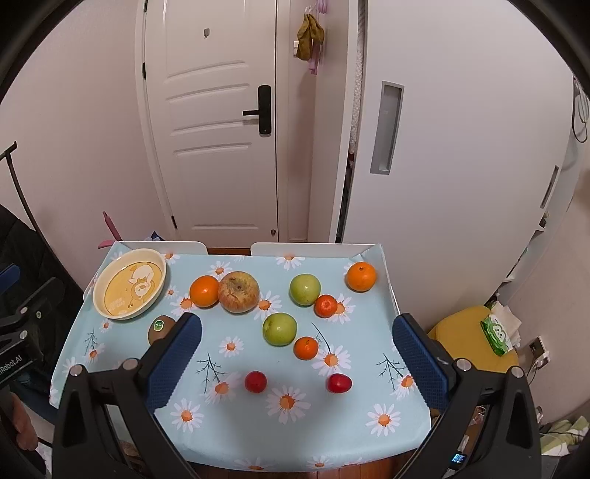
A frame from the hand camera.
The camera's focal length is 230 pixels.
Prompt: Real dimensions only: which is smaller, the green apple at (279,328) or the large brownish apple at (238,293)?
Response: green apple

Prompt: what's the camera-frame offset from the green apple at (279,328) to the large brownish apple at (238,293) (left/right, up/down, forward/back)? Measure in meters. Round it. Count right and up and forward as positive.
Response: [-0.07, 0.04, 0.03]

